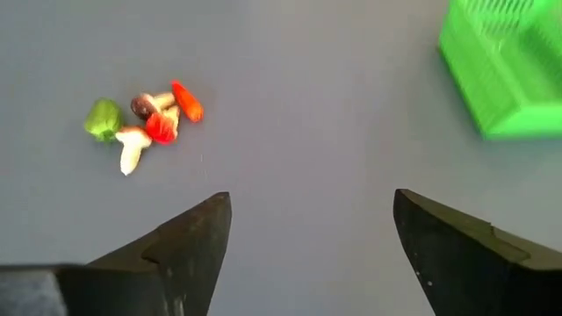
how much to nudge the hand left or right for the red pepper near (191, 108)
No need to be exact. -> 9cm to the left.
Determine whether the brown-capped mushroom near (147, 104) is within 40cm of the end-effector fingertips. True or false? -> True.
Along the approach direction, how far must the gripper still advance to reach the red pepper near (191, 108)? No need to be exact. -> Approx. 15cm.
